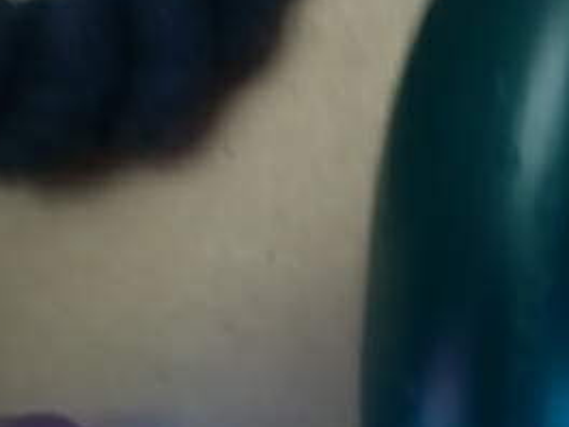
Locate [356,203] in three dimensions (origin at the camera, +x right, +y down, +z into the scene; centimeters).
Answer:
(0.8, -0.1, 7.7)

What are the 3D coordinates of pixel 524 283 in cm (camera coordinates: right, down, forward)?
(1.9, 0.6, 5.5)

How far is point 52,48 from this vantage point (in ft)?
0.218

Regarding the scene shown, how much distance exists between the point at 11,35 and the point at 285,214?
0.032 meters

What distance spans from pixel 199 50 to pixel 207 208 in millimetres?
18

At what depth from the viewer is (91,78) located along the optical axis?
0.066m

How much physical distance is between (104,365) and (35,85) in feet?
0.099

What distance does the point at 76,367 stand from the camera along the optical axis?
0.254 feet

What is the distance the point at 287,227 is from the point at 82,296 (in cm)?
2.3

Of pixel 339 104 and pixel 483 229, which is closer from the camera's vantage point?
pixel 483 229

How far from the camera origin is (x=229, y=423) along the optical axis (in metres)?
0.076

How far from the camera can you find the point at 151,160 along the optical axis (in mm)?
78

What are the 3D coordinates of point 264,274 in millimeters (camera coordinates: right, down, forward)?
(-2, 7, 77)

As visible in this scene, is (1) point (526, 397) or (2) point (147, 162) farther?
(2) point (147, 162)

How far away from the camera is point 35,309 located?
0.257ft

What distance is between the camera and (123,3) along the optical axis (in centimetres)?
6.7

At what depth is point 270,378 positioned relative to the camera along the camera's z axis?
0.249 feet

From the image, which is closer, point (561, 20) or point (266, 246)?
point (561, 20)

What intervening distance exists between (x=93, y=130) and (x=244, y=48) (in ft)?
0.055

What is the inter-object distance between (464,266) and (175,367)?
35 millimetres

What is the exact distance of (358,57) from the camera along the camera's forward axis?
78 mm
